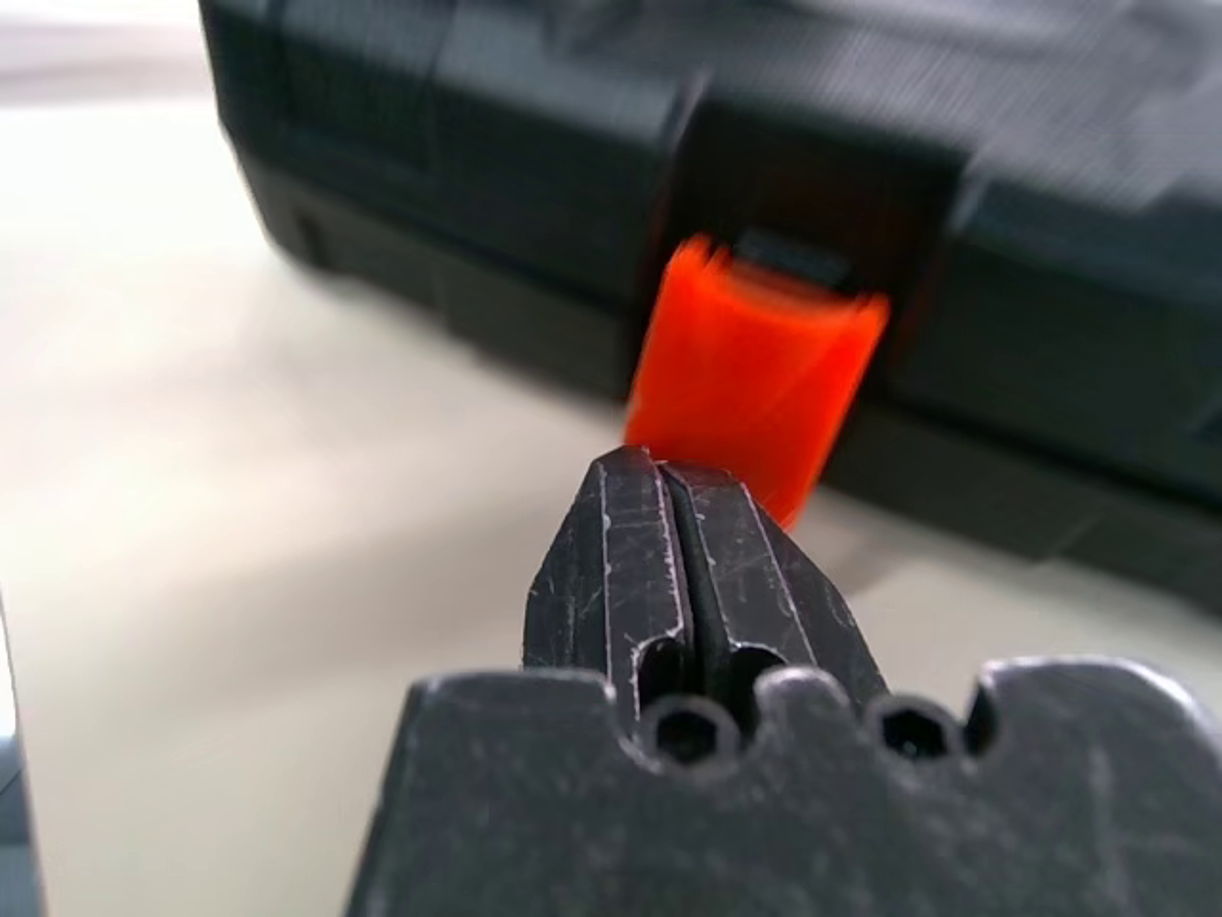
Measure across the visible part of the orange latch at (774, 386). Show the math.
Physical size ~ 2.7 cm
Opposite edges: (647, 330), (845, 417)
Size in the image = sqrt((845 - 647)**2 + (417 - 330)**2) = 216 px
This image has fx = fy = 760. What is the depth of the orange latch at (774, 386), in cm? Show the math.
Distance from the camera = focal length * physical size / size in the image = 760 * 2.7 / 216 = 9.5 cm
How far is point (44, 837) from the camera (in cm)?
8.9
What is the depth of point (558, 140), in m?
0.101
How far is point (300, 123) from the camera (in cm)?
12.3
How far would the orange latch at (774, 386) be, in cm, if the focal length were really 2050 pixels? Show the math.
Distance from the camera = focal length * physical size / size in the image = 2050 * 2.7 / 216 = 25.6 cm
